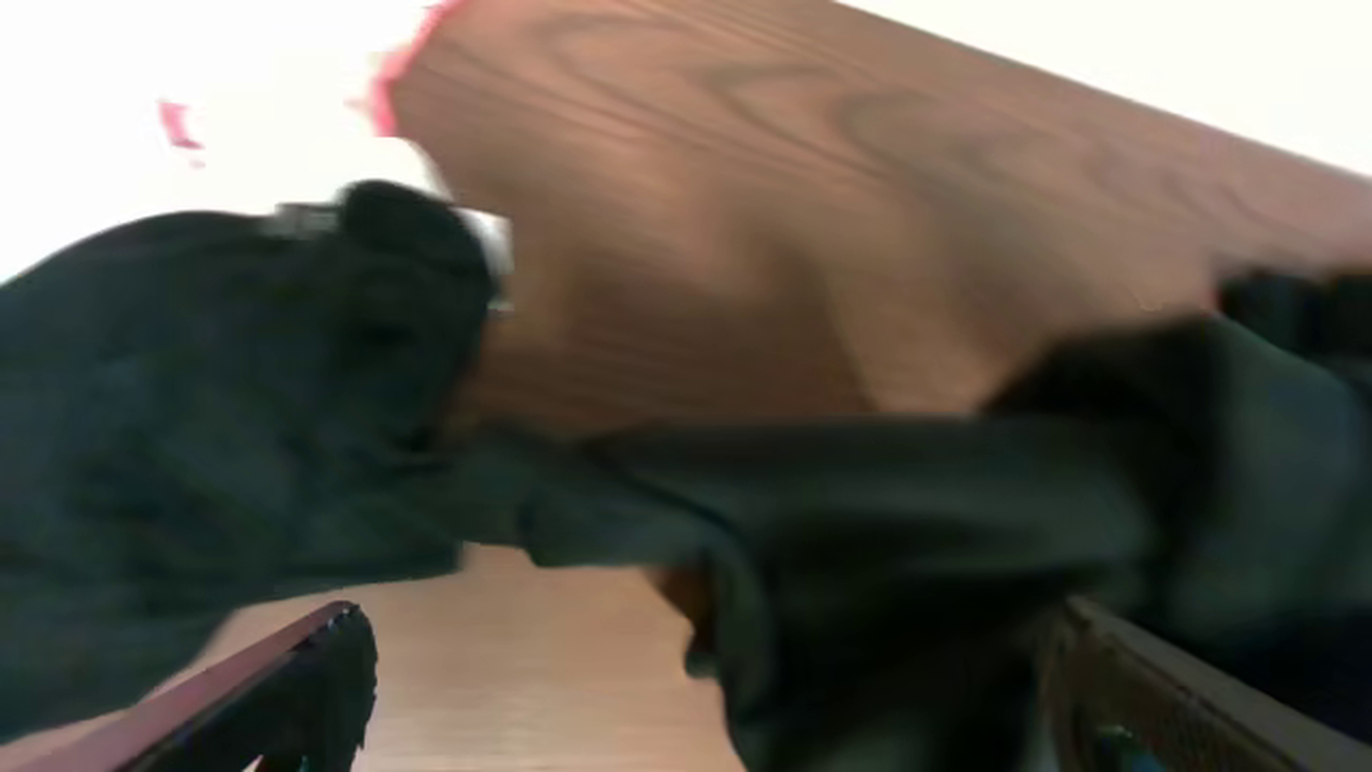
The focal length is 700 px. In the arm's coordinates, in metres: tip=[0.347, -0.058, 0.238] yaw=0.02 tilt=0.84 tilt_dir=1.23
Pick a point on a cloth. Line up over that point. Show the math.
Cloth: at (236, 479)
Spot straight below the gripper: (485, 618)
Gap right in the picture: about -0.099 m
Gap up in the picture: about 0.048 m
Picture right, in the arm's axes = (cos(yaw), sin(yaw)) = (cos(0.02), sin(0.02)) = (1.000, 0.020)
Picture up, in the arm's axes = (-sin(yaw), cos(yaw)) = (-0.020, 1.000)
Move = gap right * picture right + gap up * picture up = -0.099 * (1.000, 0.020) + 0.048 * (-0.020, 1.000) = (-0.100, 0.046) m
New position = tip + move = (0.347, -0.058) + (-0.100, 0.046) = (0.247, -0.012) m
Distance to move = sqrt((-0.100)^2 + 0.046^2) = 0.110 m
Lined up already (within 0.02 m)? 0.110 >= 0.02, so no
